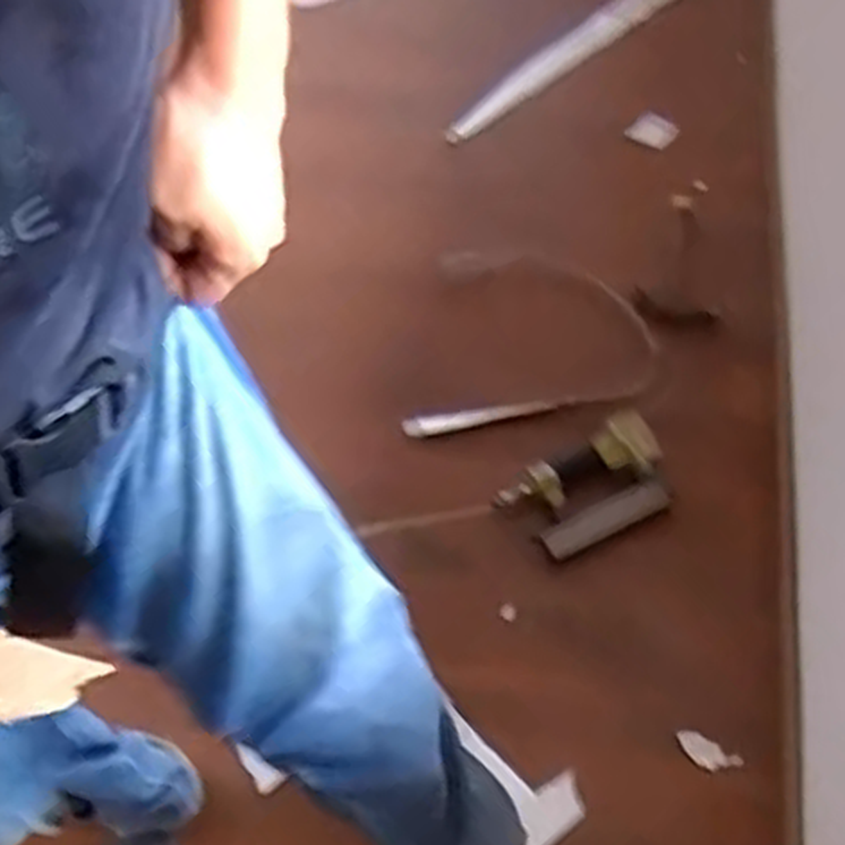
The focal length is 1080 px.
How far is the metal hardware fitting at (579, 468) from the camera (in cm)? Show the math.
Edge pixels: (497, 508), (643, 418)
Real size ≈ 26.2 cm
Apparent size = √((643 − 497)² + (508 − 418)²) = 172 px
Distance from the camera = focal length × real size ÷ apparent size = 1080 × 26.2 ÷ 172 = 164.5 cm
